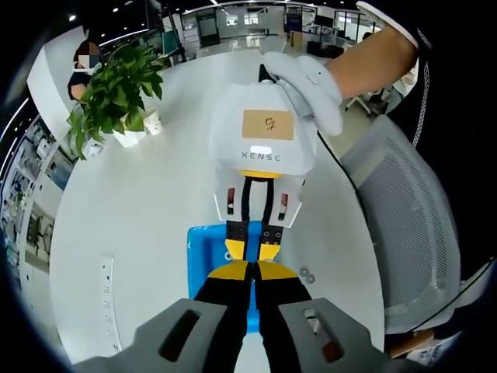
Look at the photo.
Q: In image coordinates, must the tan rectangular paper sticker move up or down to reach the blue container at (207,249)?
A: Down
Q: Benchmarked against the blue container at (207,249), is the tan rectangular paper sticker farther or closer from the viewer's standpoint?
A: Closer
